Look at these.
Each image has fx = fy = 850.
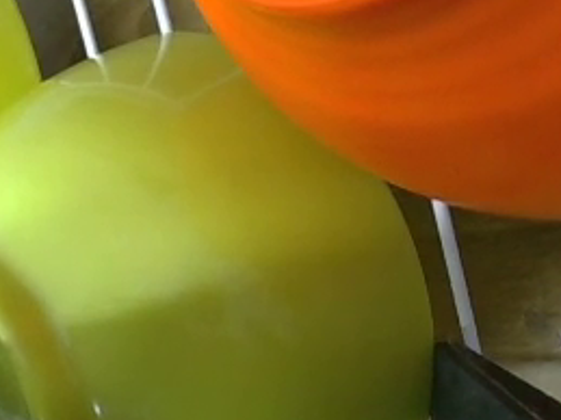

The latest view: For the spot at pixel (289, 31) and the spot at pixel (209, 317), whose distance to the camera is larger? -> spot at pixel (209, 317)
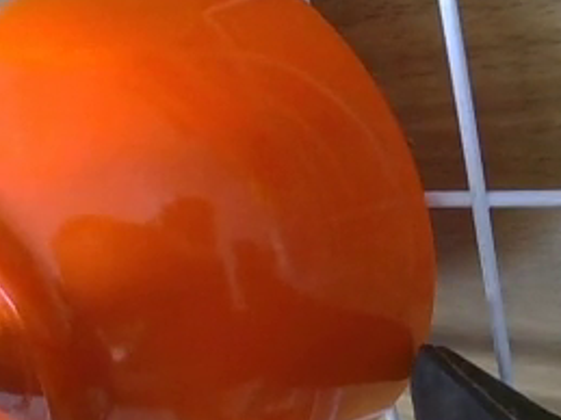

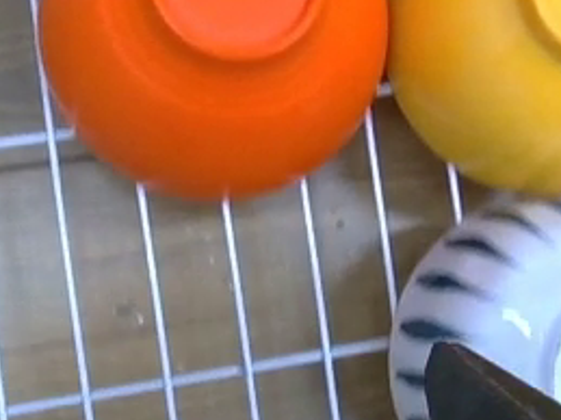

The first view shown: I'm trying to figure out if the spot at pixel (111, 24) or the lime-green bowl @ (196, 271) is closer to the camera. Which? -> lime-green bowl @ (196, 271)
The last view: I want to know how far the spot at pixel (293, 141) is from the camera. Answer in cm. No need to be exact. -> 25
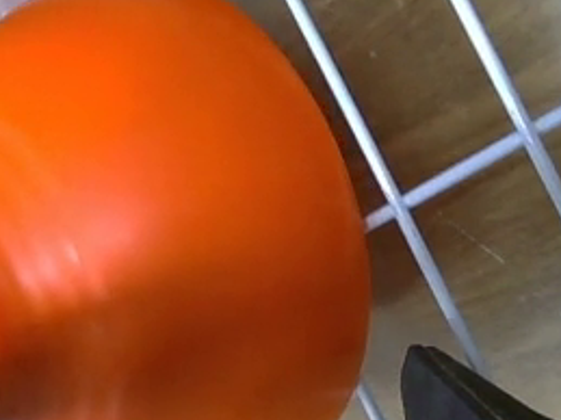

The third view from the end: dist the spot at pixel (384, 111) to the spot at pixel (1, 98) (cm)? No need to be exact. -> 6
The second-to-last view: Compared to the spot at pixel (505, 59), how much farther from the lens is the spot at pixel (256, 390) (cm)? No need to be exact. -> 7
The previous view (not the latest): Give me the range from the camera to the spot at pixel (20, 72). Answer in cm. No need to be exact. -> 31
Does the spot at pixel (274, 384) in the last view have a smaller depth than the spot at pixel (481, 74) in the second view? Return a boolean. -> true
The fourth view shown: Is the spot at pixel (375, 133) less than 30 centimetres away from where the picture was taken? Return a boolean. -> true
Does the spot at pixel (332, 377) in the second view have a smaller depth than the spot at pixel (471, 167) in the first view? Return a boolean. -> false
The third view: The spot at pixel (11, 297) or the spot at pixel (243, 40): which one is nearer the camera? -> spot at pixel (243, 40)
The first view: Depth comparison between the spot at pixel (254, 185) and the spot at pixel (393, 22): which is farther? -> spot at pixel (254, 185)
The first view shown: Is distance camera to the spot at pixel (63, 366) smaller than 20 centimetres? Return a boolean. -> true
